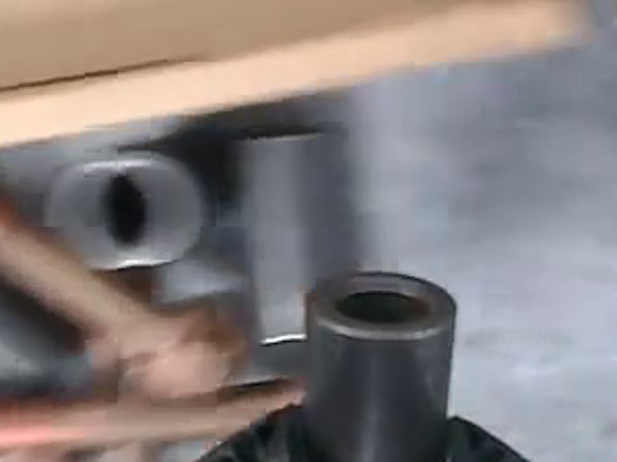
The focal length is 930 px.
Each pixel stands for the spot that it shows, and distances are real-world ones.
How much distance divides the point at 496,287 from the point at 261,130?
0.051 meters

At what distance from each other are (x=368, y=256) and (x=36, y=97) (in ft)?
0.206

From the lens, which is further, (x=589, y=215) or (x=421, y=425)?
(x=589, y=215)

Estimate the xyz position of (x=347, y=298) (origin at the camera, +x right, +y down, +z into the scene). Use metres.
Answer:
(0.005, 0.008, 0.118)

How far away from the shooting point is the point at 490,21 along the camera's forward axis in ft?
0.445

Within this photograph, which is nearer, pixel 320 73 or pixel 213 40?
pixel 320 73

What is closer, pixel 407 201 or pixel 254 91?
pixel 254 91

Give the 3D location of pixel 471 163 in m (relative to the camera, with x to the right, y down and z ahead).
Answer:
(0.029, -0.012, 0.166)

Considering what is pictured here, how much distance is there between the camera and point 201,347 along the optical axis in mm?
163

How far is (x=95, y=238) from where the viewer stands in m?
0.164

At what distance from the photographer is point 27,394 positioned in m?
0.176

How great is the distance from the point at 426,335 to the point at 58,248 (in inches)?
3.38

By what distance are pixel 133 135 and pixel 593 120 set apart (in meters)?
0.083

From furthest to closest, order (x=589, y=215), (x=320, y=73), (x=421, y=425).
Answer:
(x=589, y=215), (x=320, y=73), (x=421, y=425)

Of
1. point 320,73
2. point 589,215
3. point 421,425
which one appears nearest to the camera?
point 421,425

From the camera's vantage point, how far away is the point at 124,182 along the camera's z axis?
162 millimetres

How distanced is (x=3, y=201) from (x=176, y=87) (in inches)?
2.25

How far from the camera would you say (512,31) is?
13.6cm

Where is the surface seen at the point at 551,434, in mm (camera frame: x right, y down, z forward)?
(46, 39, 170)

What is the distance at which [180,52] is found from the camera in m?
0.173

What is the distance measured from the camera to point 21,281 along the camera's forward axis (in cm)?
18.0

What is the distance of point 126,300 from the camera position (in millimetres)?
166

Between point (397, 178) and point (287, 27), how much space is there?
0.106ft
